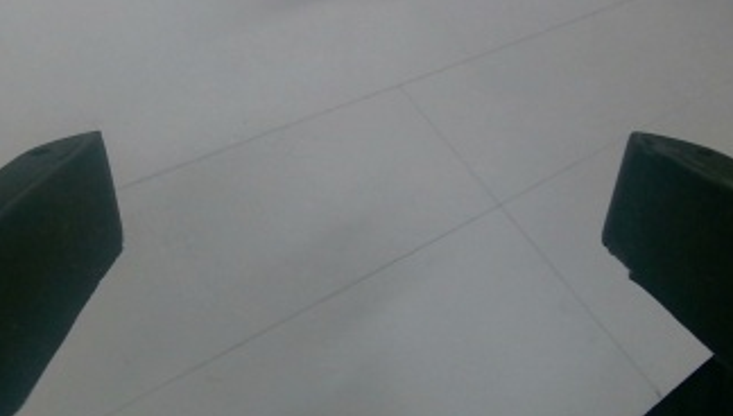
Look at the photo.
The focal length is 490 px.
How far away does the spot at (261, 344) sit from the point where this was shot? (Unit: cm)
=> 19.9
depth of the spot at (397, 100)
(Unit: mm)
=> 285
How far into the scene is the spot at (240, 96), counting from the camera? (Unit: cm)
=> 26.6
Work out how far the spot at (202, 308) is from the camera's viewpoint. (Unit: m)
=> 0.202
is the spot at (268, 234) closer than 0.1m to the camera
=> No
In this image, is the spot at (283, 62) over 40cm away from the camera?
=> No
